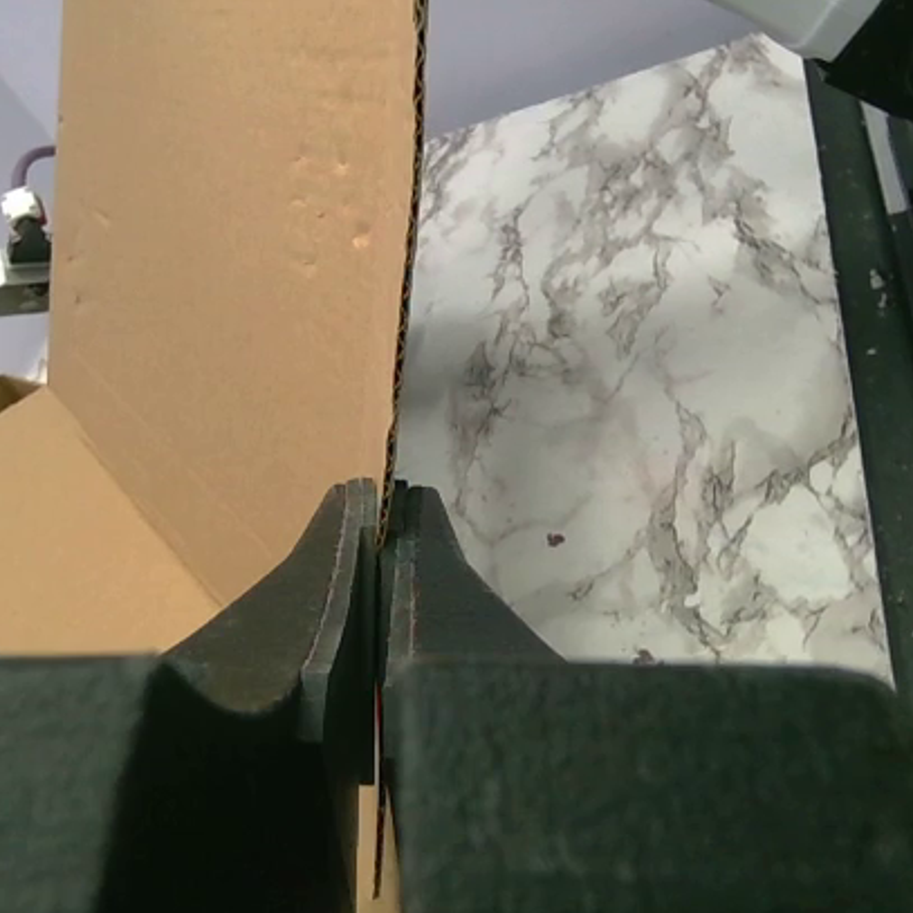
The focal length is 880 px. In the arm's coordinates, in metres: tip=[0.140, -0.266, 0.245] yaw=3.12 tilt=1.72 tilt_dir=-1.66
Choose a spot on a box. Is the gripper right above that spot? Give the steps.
Box: at (238, 93)
Where the gripper would land: (389, 508)
Offset right in the picture ≈ -0.021 m
Offset up in the picture ≈ 0.103 m
Picture right, in the arm's axes = (cos(yaw), sin(yaw)) = (cos(3.12), sin(3.12)) = (-1.000, 0.022)
Picture up, in the arm's axes = (-sin(yaw), cos(yaw)) = (-0.022, -1.000)
Move = offset right · picture right + offset up · picture up = -0.021 · (-1.000, 0.022) + 0.103 · (-0.022, -1.000) = (0.019, -0.103) m
Goal = tip + move = (0.140, -0.266) + (0.019, -0.103) = (0.159, -0.369) m
Distance to move = √(0.019² + (-0.103)²) = 0.105 m
Lined up (within 0.02 m)? 0.105 ≥ 0.02, so no
